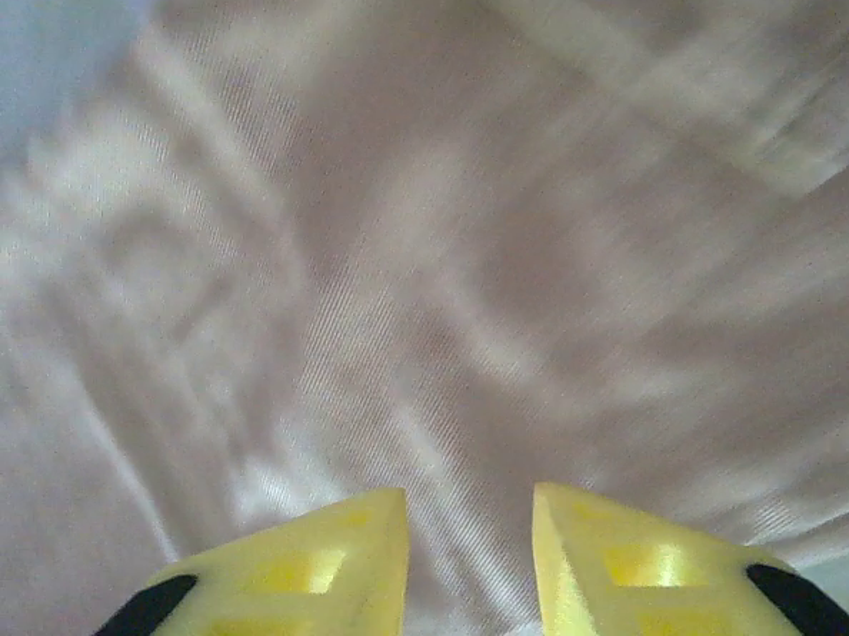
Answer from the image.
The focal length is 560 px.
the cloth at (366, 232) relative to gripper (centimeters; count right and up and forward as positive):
-3.1, +1.7, +9.6
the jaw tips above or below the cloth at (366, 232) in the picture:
below
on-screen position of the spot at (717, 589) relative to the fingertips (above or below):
below
